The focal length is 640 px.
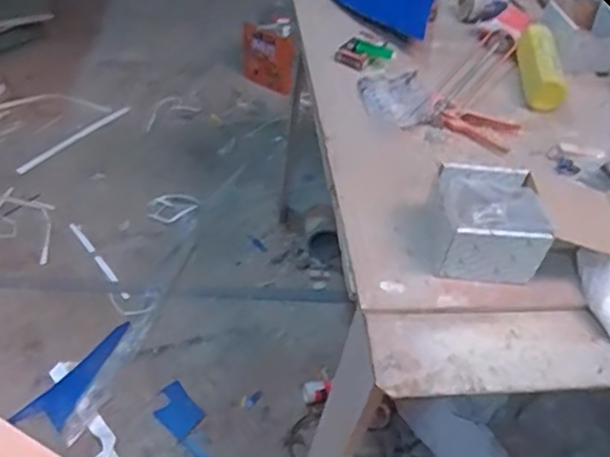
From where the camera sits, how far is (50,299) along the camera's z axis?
1714mm

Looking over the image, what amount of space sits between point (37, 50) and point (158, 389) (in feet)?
5.37

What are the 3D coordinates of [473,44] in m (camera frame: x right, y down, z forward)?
(0.319, -0.348, 1.208)

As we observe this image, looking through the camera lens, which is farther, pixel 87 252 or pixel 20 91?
pixel 20 91

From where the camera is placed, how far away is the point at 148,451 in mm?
1469

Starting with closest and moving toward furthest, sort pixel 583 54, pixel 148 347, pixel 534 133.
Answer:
1. pixel 534 133
2. pixel 583 54
3. pixel 148 347

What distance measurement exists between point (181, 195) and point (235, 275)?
36.6 centimetres

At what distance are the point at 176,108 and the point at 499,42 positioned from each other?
1.40m

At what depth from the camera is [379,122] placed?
39.58 inches

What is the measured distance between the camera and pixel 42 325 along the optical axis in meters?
1.66

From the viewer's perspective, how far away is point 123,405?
60.40 inches

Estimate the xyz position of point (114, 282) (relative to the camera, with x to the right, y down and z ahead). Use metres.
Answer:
(-0.536, 0.153, 1.782)

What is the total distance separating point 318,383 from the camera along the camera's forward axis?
62.33 inches

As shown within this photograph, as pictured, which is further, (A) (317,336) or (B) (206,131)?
(B) (206,131)

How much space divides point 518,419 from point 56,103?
1.83 m

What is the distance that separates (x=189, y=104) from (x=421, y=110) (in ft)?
4.76

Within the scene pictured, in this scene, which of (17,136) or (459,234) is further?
(17,136)

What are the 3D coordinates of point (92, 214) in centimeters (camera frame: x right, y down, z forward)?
(-66.0, -4.4, 195.9)

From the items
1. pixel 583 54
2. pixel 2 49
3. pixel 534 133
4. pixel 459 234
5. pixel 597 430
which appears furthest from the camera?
pixel 2 49

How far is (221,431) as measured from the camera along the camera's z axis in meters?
1.51

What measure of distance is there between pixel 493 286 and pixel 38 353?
123.6cm

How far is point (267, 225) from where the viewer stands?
1917mm

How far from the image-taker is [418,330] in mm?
760
